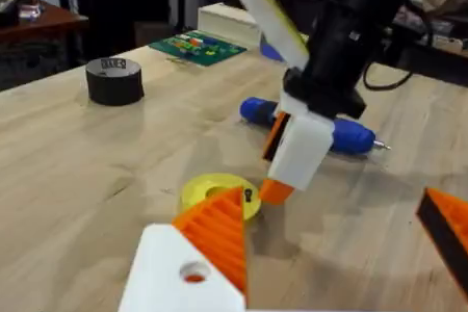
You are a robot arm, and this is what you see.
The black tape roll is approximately 8.0 centimetres in width.
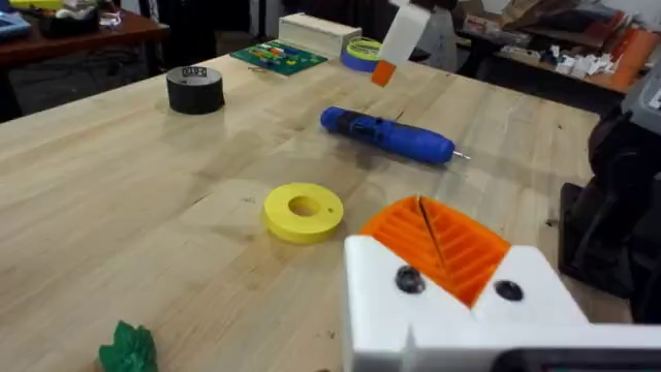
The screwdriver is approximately 4.3 centimetres in width.
